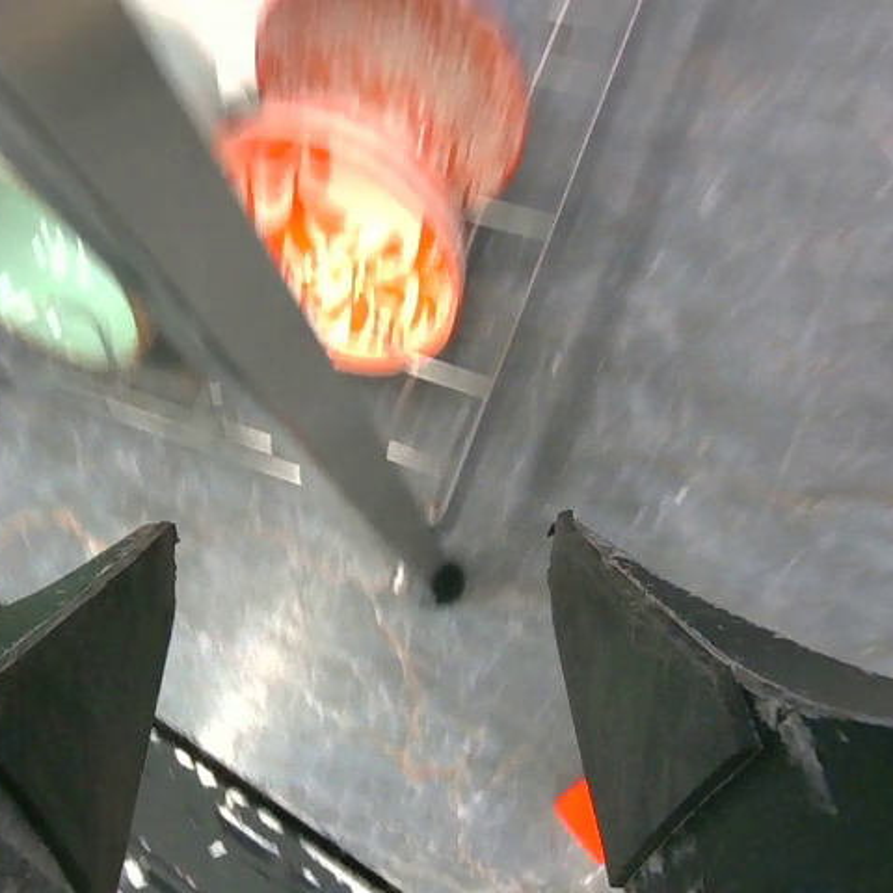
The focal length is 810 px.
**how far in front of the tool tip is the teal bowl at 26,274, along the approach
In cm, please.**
20.4 cm

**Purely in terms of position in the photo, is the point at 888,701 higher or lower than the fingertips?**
lower

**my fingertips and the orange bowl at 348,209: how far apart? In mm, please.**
225 mm

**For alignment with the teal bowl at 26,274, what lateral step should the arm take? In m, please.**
0.151 m left

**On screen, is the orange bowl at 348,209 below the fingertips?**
no

